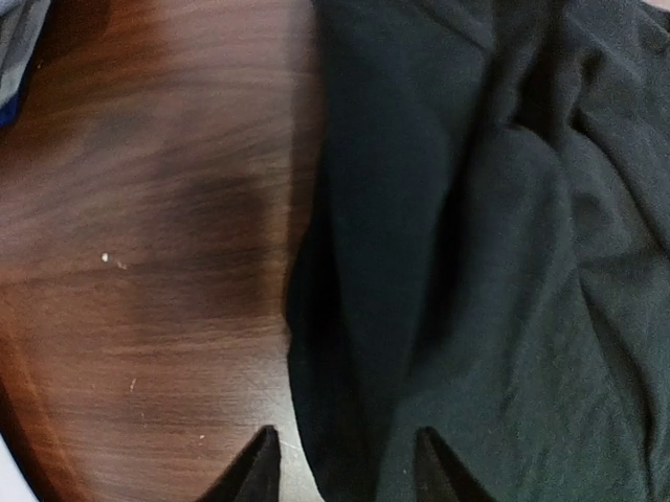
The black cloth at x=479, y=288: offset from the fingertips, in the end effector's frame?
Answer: 5.3 centimeters right, then 2.2 centimeters up, then 5.6 centimeters forward
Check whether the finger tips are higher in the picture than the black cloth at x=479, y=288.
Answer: no
